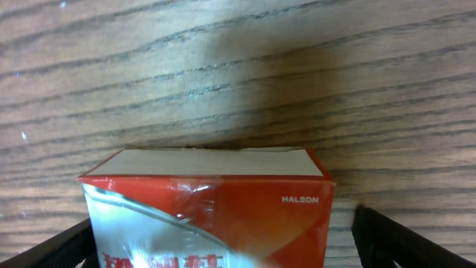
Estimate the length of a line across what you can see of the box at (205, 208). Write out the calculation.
True size: about 6.8 cm
Endpoints: (88, 208), (330, 208)
Size in pixels = 330 - 88 = 242 px
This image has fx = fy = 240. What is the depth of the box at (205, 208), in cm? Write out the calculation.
Distance = focal length * true size / size in pixels = 240 * 6.8 / 242 = 6.7 cm
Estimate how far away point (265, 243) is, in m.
0.068
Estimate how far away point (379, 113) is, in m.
0.084
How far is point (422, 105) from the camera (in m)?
0.082
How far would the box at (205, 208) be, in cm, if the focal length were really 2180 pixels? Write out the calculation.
Distance = focal length * true size / size in pixels = 2180 * 6.8 / 242 = 61.3 cm
